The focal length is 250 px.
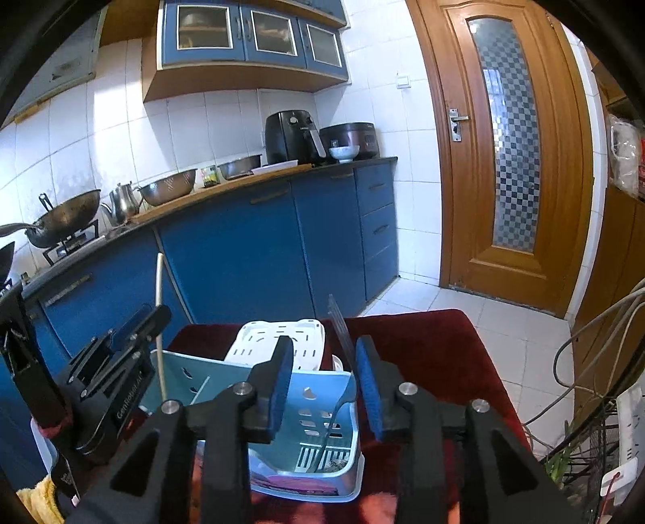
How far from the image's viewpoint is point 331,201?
98.4 centimetres

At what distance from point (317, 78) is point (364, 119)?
1.285 ft

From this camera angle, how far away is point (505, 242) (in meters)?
1.074

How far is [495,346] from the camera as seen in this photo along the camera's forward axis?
3.100ft

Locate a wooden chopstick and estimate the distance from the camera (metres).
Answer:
(159,285), 0.200 metres

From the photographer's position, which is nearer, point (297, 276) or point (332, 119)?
point (297, 276)

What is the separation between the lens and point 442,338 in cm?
34.3

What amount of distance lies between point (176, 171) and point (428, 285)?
157.6cm

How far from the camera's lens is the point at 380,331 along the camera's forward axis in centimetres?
38.7

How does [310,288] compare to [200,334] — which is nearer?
[200,334]

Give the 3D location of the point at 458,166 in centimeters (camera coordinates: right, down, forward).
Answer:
(70.7, -59.3, 106.2)

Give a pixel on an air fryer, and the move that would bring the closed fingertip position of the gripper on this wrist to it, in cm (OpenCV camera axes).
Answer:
[290, 135], offset (-15.0, -68.3, 84.1)

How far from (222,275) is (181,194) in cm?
29.8

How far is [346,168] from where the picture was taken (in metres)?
1.008

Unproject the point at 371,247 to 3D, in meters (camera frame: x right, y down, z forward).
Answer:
(0.254, -0.172, 1.298)

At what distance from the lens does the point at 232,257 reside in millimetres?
705

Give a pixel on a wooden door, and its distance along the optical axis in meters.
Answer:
(508, 153), 0.850 meters

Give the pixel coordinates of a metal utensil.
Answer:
(344, 338)

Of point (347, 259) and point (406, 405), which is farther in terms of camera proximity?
point (347, 259)

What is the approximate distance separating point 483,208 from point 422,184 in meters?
0.377

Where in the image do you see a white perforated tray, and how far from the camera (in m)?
(259, 343), 0.274 m

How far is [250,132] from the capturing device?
1.131m

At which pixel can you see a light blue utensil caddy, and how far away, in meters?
[306,407], 0.176 meters
